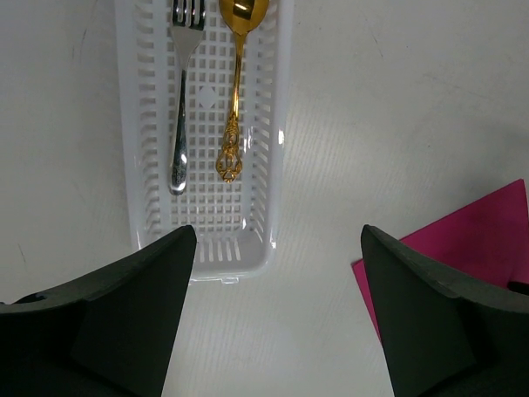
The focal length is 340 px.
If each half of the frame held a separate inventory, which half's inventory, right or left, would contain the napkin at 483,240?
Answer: right
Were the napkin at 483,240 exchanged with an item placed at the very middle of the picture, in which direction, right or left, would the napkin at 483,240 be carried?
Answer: left
